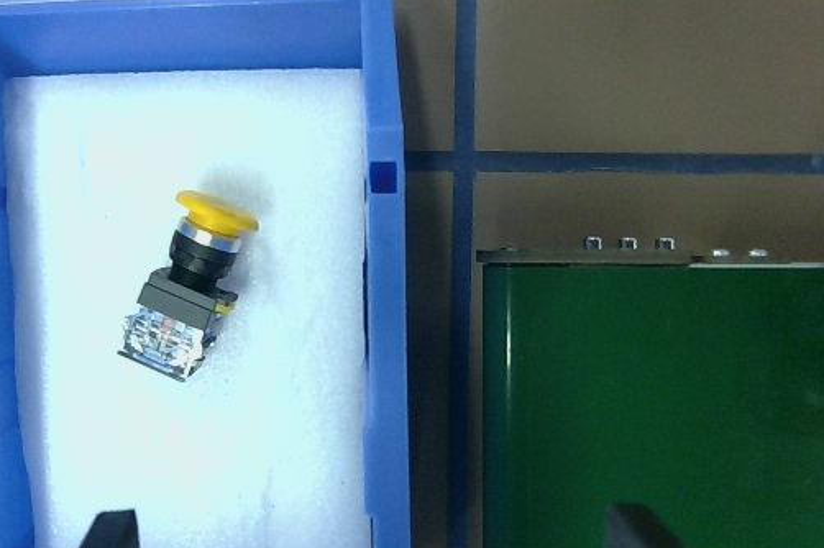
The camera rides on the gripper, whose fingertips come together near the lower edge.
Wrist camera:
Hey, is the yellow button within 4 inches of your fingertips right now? no
